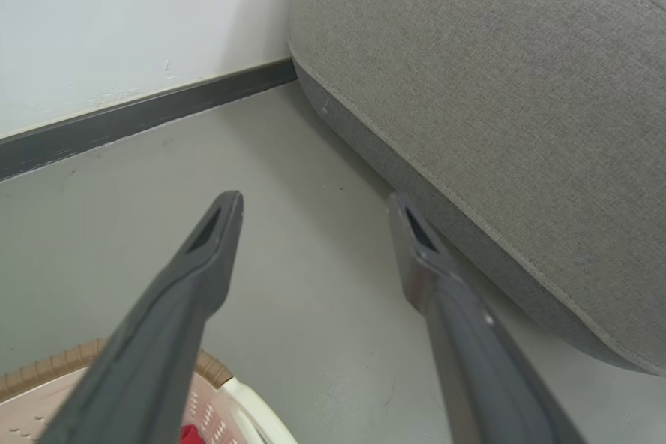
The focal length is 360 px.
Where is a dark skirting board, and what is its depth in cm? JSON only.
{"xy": [55, 144], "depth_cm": 40.4}
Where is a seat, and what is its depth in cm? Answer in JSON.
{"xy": [542, 91], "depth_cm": 27.3}
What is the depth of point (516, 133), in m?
0.297
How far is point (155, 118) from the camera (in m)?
0.473
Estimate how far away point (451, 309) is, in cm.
7.4
